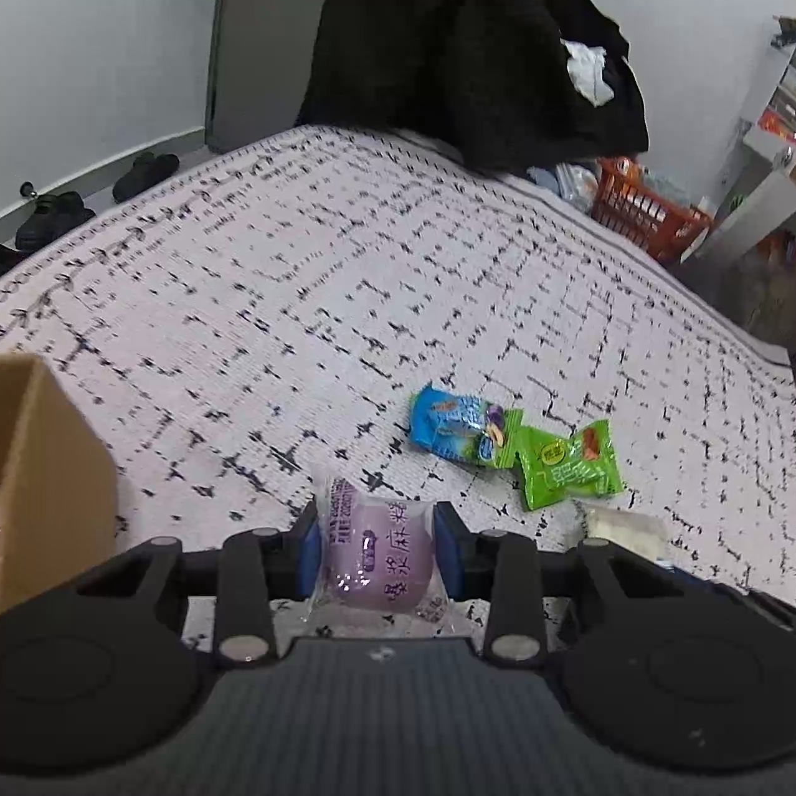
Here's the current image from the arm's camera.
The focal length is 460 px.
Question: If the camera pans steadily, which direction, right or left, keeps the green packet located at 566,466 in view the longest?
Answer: right

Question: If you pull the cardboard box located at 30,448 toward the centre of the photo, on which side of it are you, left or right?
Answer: right

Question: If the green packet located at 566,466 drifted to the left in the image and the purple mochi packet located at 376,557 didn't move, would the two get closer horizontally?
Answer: yes

